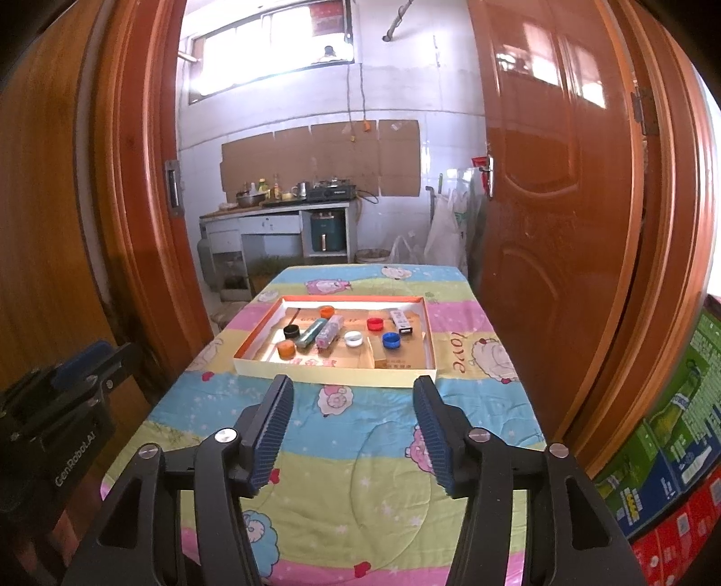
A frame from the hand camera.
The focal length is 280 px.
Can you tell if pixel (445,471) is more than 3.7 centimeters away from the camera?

yes

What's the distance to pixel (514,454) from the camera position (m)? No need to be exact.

~0.07 meters

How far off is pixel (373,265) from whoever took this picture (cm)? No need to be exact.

~84 centimeters

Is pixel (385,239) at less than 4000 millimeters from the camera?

yes

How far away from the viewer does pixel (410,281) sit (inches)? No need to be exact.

~28 inches

